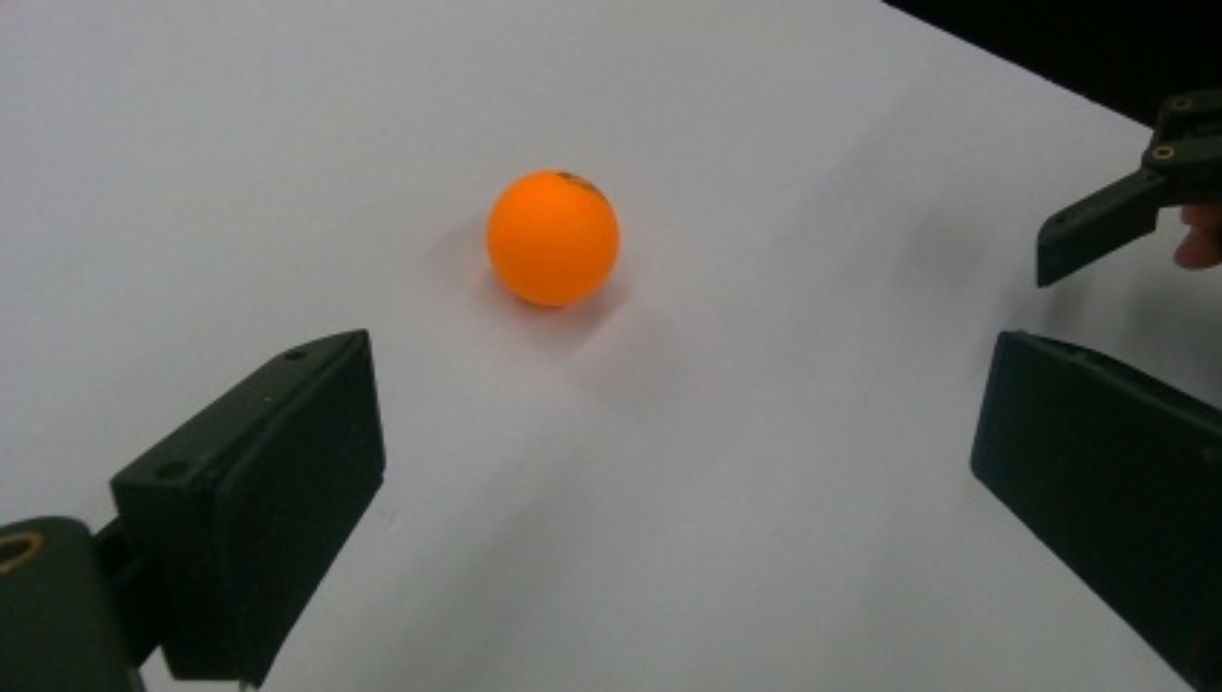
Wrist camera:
<question>Looking at the picture, what's the actual width of the orange ball at pixel (554, 229) in centimeters? Answer in JSON.</question>
<answer>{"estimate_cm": 3.8}</answer>
